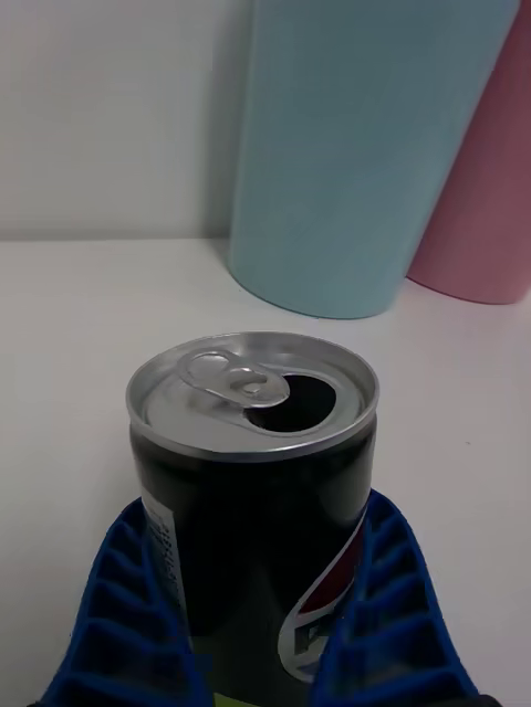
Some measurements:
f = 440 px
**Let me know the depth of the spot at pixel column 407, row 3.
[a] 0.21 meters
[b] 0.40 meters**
[a]

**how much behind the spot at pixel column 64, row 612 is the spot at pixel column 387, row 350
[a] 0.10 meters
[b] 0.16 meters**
[b]

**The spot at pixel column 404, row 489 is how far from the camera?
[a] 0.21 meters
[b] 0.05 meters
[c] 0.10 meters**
[a]

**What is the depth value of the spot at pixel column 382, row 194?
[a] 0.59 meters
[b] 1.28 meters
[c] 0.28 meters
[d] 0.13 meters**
[c]

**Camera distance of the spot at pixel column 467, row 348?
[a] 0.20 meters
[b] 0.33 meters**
[b]

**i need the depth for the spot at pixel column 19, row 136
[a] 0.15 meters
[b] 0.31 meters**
[b]

